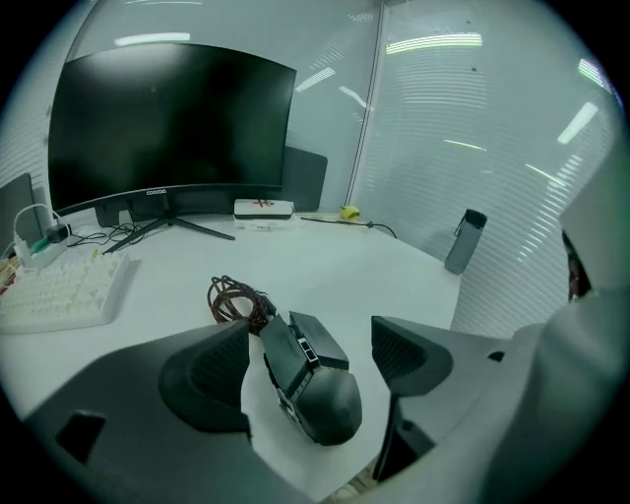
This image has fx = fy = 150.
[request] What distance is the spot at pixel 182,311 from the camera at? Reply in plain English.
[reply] The image puts the spot at pixel 182,311 at a depth of 142mm.
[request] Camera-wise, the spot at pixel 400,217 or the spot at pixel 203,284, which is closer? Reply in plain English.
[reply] Depth-wise, of the spot at pixel 400,217 and the spot at pixel 203,284, the nearer is the spot at pixel 203,284.
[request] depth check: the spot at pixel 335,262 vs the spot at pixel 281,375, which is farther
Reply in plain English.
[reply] Between the spot at pixel 335,262 and the spot at pixel 281,375, the greater distance from the camera belongs to the spot at pixel 335,262.
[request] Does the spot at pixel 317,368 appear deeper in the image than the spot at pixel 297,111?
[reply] No
